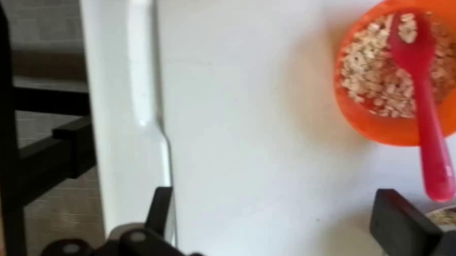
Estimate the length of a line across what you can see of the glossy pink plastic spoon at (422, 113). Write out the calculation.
Real size ≈ 13.0 cm
Edges: (411, 43), (436, 201)
Apparent size = sqrt((436 - 411)^2 + (201 - 43)^2) = 160 px
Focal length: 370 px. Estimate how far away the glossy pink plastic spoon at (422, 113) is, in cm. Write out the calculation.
Distance = focal length * real size / apparent size = 370 * 13.0 / 160 = 30.1 cm
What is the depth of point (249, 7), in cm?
34.0
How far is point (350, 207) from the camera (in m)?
0.377
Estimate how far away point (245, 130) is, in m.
0.373
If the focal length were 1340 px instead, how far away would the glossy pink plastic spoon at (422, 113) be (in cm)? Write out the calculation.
Distance = focal length * real size / apparent size = 1340 * 13.0 / 160 = 108.9 cm
